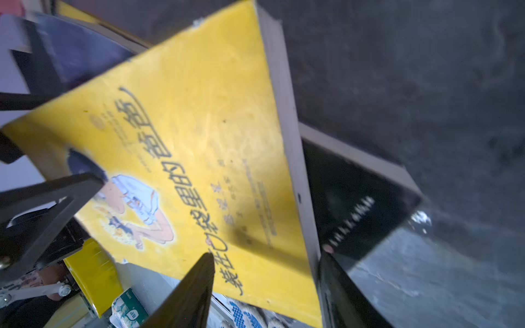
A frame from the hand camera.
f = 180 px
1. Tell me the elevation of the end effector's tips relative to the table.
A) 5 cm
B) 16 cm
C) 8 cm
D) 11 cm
A)
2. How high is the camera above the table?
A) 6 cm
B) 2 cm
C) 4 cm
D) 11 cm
D)
